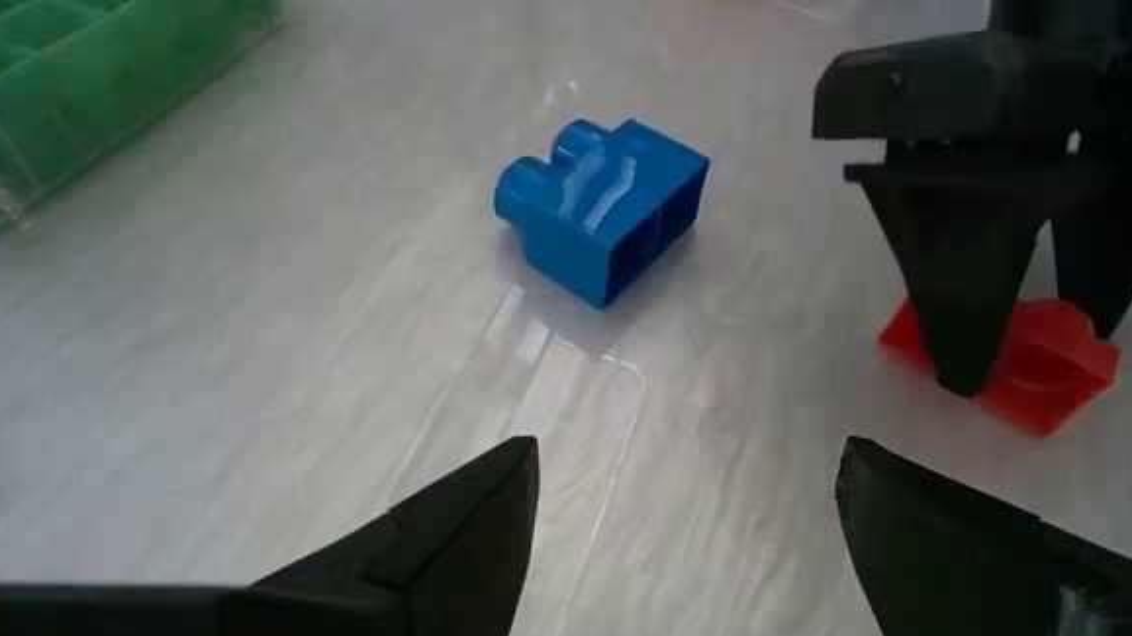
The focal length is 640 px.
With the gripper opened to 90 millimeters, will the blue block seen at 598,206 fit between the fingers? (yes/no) Yes
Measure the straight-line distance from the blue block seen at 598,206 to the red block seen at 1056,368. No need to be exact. 155 millimeters
